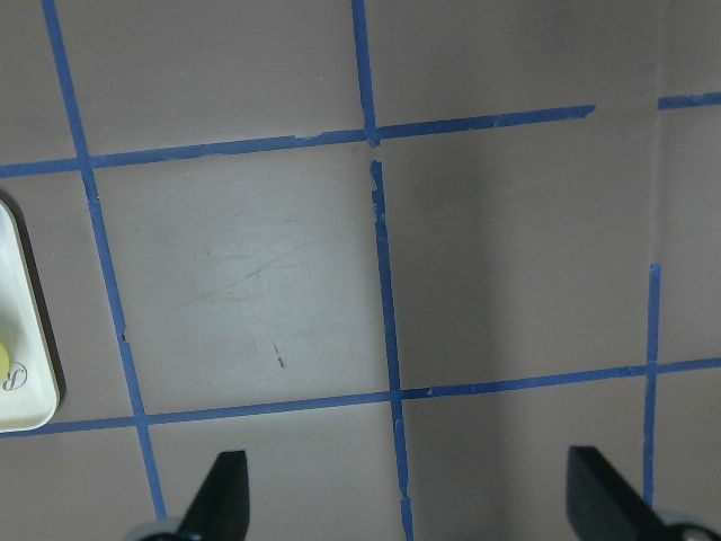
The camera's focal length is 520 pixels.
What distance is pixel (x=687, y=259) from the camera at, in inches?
Depth: 18.3 inches.
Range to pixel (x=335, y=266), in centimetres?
Maybe 45.7 centimetres.
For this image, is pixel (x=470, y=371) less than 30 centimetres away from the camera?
no
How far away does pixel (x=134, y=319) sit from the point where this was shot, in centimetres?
The camera is 46.5 centimetres from pixel (x=134, y=319).
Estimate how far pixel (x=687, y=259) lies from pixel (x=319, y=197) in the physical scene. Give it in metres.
They're about 0.331 metres apart.
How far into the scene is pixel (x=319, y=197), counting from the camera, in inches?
Around 17.4 inches.
